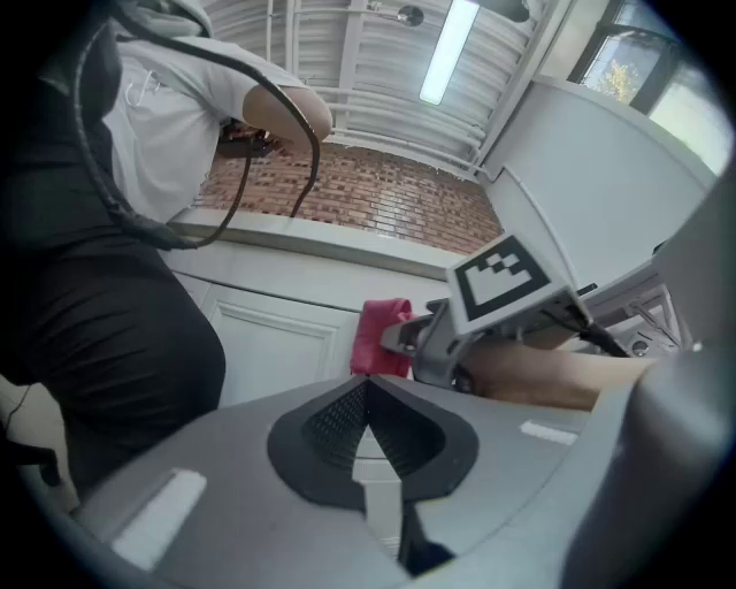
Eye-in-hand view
What is the distance between the camera and the surface at (421, 161)? Answer: 1.6 m
Camera-to-surface at (343, 231) range? Answer: 0.3 m
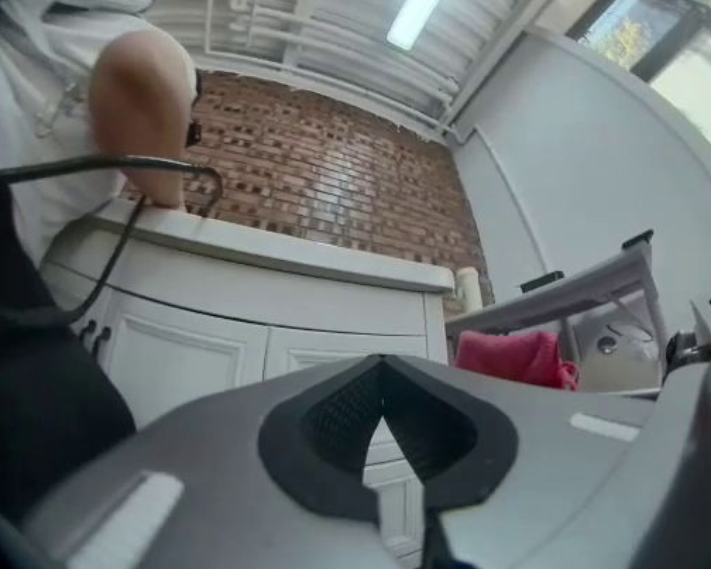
What is the distance between the camera and the surface at (390, 219)? Answer: 1.1 m
Camera-to-surface at (414, 141) range? Answer: 1.6 m
